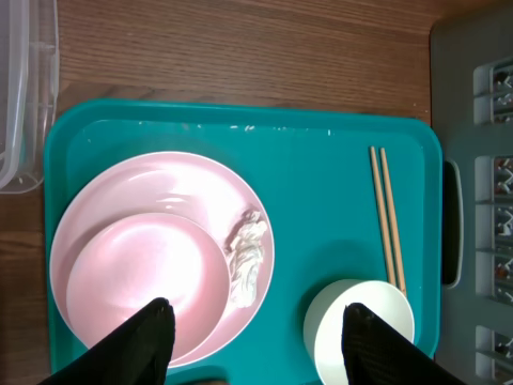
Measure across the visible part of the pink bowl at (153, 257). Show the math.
Real size ~ 12.4 cm
Edge pixels: (70, 272), (228, 294)
Size in pixels = sqrt((228 - 70)**2 + (294 - 272)**2) = 160 px
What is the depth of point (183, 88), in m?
0.32
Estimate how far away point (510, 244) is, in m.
0.36
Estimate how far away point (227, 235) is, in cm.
32.2
